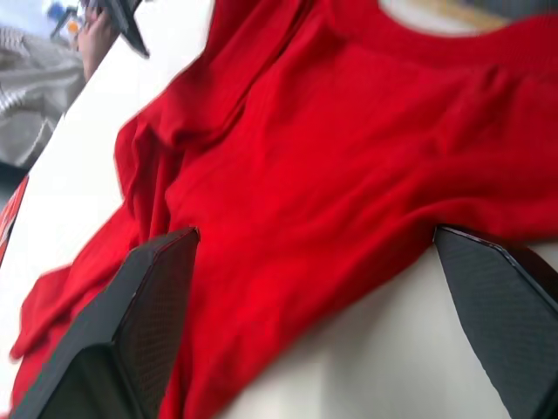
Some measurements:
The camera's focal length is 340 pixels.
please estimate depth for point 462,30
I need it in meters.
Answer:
About 0.125m
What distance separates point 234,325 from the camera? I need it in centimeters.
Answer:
About 12.4cm
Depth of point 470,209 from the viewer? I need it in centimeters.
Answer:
About 9.0cm
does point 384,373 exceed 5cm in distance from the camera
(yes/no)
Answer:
Yes
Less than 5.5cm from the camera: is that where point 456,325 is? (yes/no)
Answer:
No
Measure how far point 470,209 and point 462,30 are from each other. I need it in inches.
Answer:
About 3.0in
